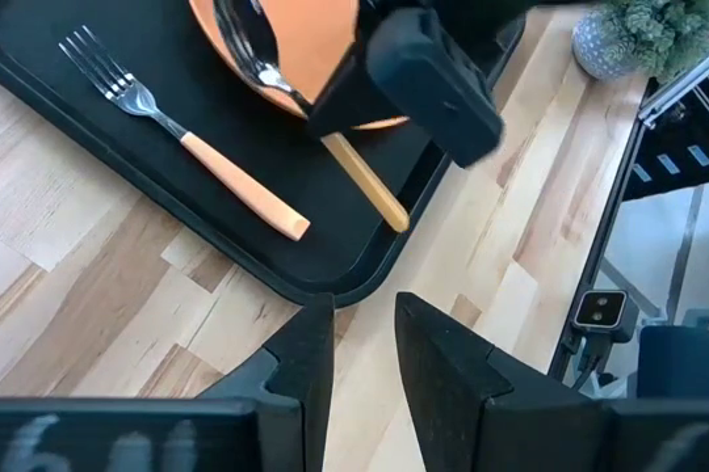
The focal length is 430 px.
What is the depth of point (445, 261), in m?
0.39
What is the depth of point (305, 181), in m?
0.35
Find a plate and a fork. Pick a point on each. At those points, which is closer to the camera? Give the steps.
Plate: at (311, 24), depth ~ 37.1 cm
Fork: at (110, 78), depth ~ 29.5 cm
Comparison: 29.5 < 37.1
Answer: fork
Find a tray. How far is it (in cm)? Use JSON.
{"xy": [5, 32], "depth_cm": 27.3}
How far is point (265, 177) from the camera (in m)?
0.33
